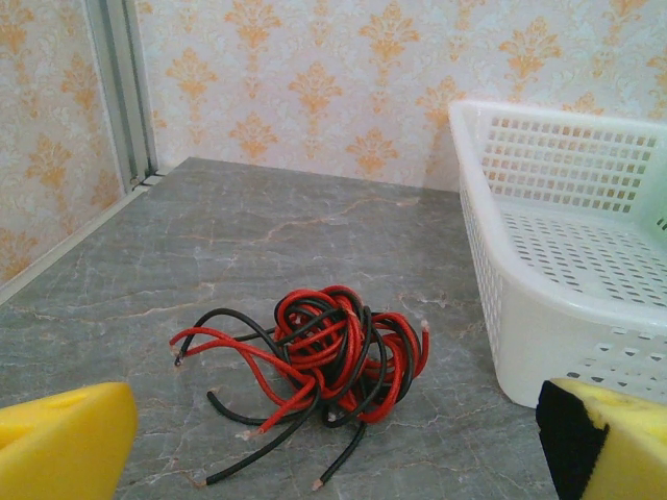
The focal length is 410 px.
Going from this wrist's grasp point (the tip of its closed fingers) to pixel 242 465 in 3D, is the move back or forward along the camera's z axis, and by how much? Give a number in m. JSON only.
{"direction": "forward", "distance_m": 0.097}

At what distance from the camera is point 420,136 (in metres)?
0.465

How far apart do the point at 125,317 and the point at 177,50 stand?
32.4 cm

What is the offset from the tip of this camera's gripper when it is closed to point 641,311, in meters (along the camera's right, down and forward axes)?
(0.114, -0.012, 0.055)

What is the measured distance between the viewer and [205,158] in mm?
512

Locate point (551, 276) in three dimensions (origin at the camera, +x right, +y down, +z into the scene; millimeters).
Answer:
(187, 21, 342)

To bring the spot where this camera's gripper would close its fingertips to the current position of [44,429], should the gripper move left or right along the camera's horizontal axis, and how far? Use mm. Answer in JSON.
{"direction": "left", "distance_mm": 50}

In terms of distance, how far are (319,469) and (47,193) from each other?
0.370 meters

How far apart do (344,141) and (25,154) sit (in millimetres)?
315

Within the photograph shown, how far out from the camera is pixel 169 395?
0.225 m

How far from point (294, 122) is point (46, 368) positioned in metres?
0.348

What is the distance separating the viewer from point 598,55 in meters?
0.402

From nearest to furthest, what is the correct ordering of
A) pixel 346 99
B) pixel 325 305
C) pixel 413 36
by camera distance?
pixel 325 305, pixel 413 36, pixel 346 99

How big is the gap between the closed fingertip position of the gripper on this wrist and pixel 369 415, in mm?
132

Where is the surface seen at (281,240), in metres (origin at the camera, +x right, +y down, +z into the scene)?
(-0.042, -0.010, 0.367)

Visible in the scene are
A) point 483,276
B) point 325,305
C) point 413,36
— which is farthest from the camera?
point 413,36

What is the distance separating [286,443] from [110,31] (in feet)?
1.446

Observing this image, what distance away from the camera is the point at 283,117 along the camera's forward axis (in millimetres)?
475

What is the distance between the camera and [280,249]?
356 millimetres

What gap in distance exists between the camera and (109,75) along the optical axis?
0.442m

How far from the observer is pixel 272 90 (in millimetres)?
461

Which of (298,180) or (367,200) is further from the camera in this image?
(298,180)

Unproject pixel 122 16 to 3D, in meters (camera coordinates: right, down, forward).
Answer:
(-0.215, -0.246, 0.424)

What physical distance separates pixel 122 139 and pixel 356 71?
11.13 inches

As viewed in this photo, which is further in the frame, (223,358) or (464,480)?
(223,358)

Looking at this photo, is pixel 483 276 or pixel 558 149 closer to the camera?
pixel 483 276

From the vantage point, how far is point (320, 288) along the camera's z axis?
0.315 m
